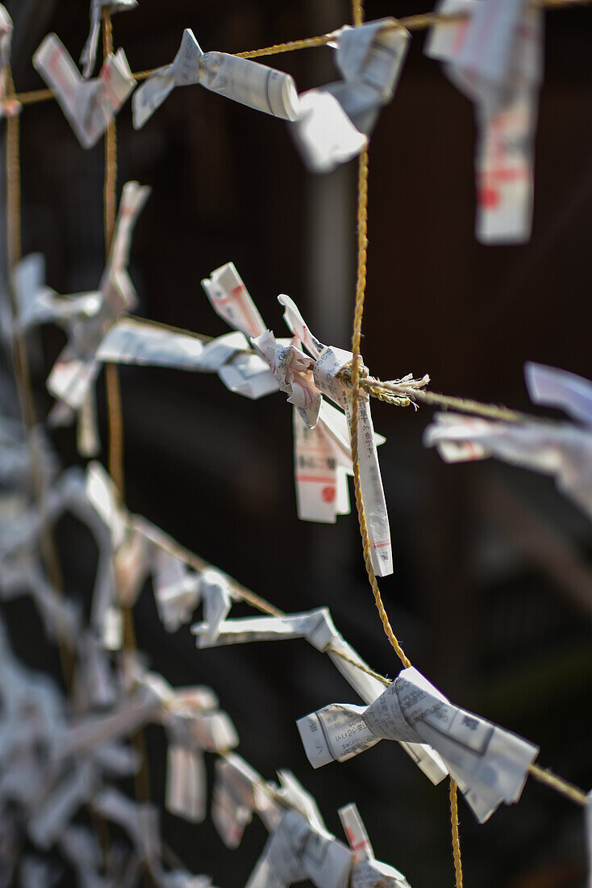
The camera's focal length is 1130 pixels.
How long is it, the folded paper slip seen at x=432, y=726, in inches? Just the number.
3.5
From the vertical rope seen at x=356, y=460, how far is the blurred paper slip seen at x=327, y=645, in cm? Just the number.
10.2
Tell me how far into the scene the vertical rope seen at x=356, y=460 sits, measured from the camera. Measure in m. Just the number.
0.457
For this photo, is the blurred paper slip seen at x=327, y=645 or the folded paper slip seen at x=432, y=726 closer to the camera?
folded paper slip
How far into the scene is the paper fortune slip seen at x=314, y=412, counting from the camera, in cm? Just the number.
48.8
